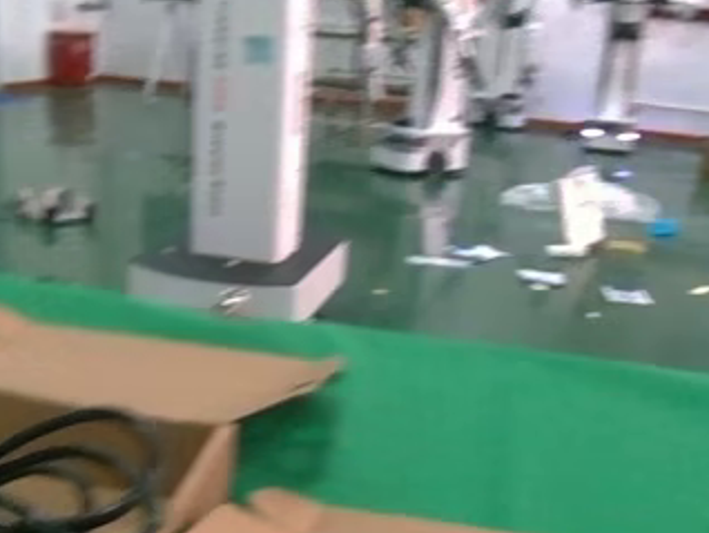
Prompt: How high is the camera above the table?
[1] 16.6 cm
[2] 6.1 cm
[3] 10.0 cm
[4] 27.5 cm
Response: 4

